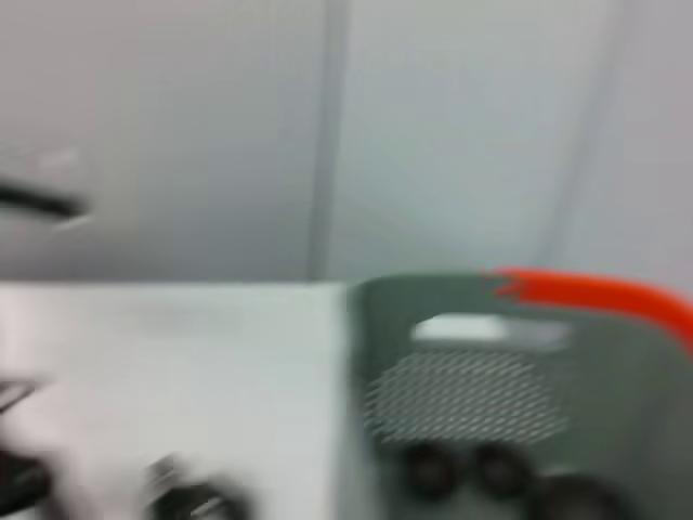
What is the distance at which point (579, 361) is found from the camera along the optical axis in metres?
0.496

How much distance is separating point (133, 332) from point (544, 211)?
1.579 feet

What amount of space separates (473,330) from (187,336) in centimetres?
29.4

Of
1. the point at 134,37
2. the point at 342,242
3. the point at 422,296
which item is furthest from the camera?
the point at 342,242

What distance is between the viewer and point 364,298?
43.4 centimetres

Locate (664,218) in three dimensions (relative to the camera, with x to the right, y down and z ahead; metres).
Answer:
(0.297, -0.044, 0.632)

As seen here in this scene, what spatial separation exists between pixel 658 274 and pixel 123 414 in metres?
0.513

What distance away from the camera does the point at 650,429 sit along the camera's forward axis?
484 mm

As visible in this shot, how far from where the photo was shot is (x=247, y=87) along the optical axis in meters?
0.692

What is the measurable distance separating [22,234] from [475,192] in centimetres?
53.0

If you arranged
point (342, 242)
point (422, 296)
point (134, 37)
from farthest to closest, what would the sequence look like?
1. point (342, 242)
2. point (134, 37)
3. point (422, 296)

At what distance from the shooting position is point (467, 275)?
1.488ft

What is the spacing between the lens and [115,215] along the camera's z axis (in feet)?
2.497

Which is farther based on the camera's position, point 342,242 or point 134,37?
point 342,242

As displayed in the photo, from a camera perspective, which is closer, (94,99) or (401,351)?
(401,351)

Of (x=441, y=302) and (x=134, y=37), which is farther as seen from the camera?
(x=134, y=37)

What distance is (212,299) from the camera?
70.3 centimetres

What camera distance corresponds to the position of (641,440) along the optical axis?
1.619 ft

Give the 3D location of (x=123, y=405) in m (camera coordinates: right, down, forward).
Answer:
(-0.194, 0.119, 0.559)

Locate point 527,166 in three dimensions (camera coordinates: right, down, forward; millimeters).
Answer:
(201, -113, 757)

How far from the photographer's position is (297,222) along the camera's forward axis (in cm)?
79.6

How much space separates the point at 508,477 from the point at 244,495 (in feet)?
0.676

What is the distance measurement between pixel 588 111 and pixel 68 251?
0.606 metres
